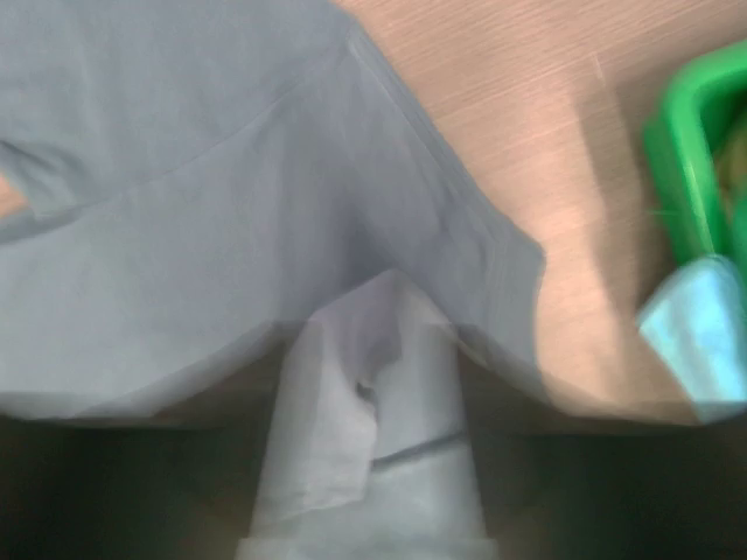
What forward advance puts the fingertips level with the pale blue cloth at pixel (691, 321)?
~4.0 cm
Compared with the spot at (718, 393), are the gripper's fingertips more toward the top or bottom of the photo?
top
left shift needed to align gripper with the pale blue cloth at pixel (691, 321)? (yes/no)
no
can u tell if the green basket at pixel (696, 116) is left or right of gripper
right
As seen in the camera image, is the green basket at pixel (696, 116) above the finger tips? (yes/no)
yes
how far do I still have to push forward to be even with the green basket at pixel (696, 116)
~9.1 cm
